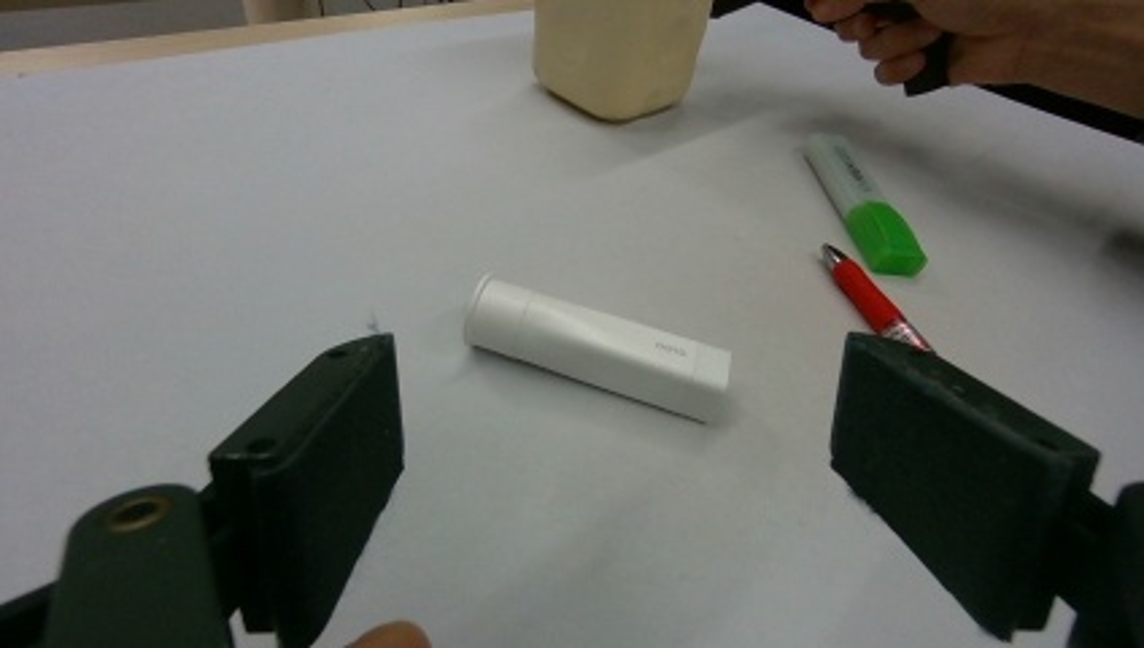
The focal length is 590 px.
What's the minimum gripper opening that fits around the white tube seen at <597, 349>?
1 inch.
please estimate depth for the white tube seen at <597, 349>
[A] 26 inches
[B] 8 inches
[C] 14 inches
B
How long would the white tube seen at <597, 349> be if I held it up to a ruler?
[A] 4 inches
[B] 2 inches
[C] 7 inches
[D] 13 inches
A
